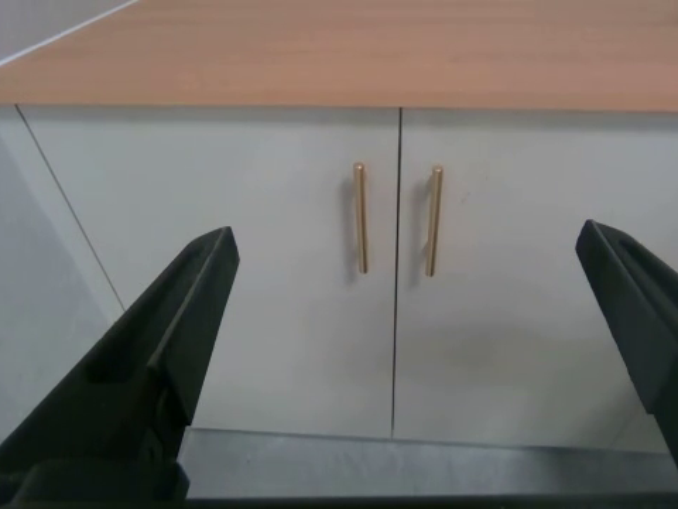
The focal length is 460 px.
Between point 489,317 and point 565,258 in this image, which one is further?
point 489,317

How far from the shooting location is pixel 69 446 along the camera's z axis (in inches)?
2.69

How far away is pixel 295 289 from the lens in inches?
24.52

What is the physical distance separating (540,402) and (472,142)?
1.692 ft

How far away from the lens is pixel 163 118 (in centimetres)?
47.5

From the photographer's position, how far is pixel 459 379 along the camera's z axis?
2.382 ft

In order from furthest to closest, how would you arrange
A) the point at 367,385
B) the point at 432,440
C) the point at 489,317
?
the point at 432,440, the point at 367,385, the point at 489,317

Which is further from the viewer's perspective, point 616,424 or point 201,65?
point 616,424

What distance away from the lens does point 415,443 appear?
0.94 m

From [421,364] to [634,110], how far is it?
1.494 ft

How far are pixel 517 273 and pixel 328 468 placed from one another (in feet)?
1.99

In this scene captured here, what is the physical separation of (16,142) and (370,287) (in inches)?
17.14

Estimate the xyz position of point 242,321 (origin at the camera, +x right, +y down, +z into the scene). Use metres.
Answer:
(-0.139, 0.098, 0.678)

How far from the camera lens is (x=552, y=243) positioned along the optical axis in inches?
20.78

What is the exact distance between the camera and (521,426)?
31.66 inches

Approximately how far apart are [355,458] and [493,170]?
2.306 feet

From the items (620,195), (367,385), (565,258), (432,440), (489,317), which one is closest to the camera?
(620,195)

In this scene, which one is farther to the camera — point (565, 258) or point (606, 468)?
point (606, 468)

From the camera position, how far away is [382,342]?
68.1 centimetres

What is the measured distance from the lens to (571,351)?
65.4 cm

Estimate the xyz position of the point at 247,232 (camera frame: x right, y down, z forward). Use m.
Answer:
(-0.109, -0.026, 0.565)

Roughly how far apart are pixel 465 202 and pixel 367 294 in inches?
7.45

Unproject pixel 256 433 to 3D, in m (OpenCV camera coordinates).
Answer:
(-0.176, 0.385, 0.990)
